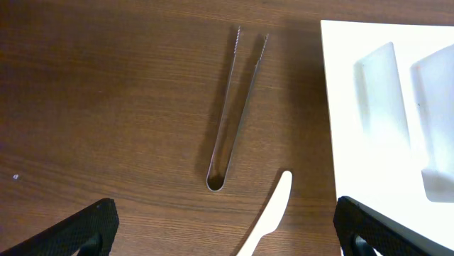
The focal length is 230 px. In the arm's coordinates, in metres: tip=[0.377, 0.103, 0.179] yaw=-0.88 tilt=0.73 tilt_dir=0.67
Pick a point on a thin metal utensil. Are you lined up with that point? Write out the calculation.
Thin metal utensil: pixel (215, 185)
Where the gripper would land if lowered vertically: (222, 199)
Error right in the picture: about -0.010 m
Error up in the picture: about 0.016 m
Picture right, in the arm's axes = (cos(yaw), sin(yaw)) = (cos(-0.88), sin(-0.88)) = (0.637, -0.771)
Picture up, in the arm's axes = (-sin(yaw), cos(yaw)) = (0.771, 0.637)
Move = error right * picture right + error up * picture up = -0.010 * (0.637, -0.771) + 0.016 * (0.771, 0.637) = (0.006, 0.018) m
Goal = tip + move = (0.377, 0.103) + (0.006, 0.018) = (0.383, 0.121) m
Distance to move = sqrt(0.006^2 + 0.018^2) = 0.019 m
Lined up (within 0.02 m)? 0.019 < 0.02, so yes
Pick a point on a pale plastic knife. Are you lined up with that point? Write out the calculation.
Pale plastic knife: pixel (268, 221)
Where the gripper would land if lowered vertically: (222, 199)
Error right in the picture: about 0.054 m
Error up in the picture: about -0.024 m
Picture right, in the arm's axes = (cos(yaw), sin(yaw)) = (cos(-0.88), sin(-0.88)) = (0.637, -0.771)
Picture up, in the arm's axes = (-sin(yaw), cos(yaw)) = (0.771, 0.637)
Move = error right * picture right + error up * picture up = 0.054 * (0.637, -0.771) + (-0.024) * (0.771, 0.637) = (0.016, -0.057) m
Goal = tip + move = (0.377, 0.103) + (0.016, -0.057) = (0.393, 0.046) m
Distance to move = sqrt(0.016^2 + (-0.057)^2) = 0.059 m
Lined up (within 0.02 m)? 0.059 >= 0.02, so no
